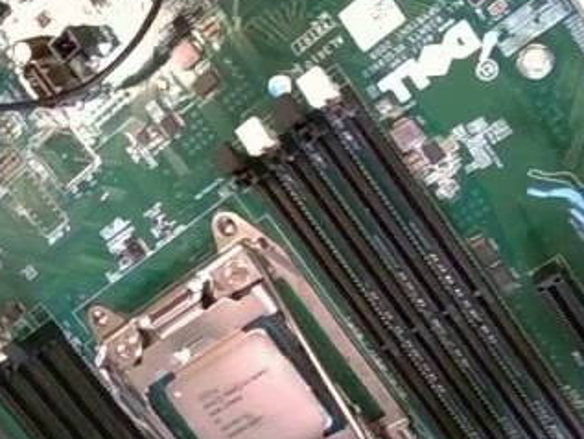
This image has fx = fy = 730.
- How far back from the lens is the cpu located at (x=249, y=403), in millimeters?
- 218 mm.
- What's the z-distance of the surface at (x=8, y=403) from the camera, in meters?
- 0.248 m.
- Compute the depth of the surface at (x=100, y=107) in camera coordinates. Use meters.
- 0.214 m.
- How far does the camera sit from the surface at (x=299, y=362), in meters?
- 0.214 m.
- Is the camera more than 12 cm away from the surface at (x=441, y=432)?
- Yes.
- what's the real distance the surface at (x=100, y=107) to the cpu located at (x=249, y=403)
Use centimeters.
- 9.8 cm.
